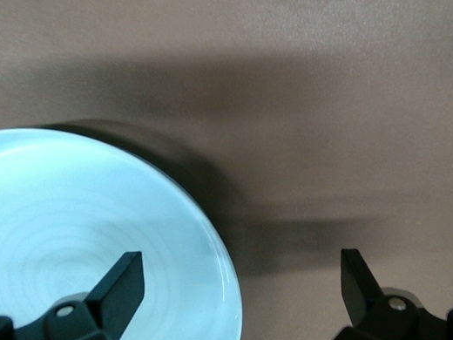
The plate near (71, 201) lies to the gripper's left.
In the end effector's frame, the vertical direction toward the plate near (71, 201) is up.
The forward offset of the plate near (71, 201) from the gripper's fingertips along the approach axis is 1.3 cm.
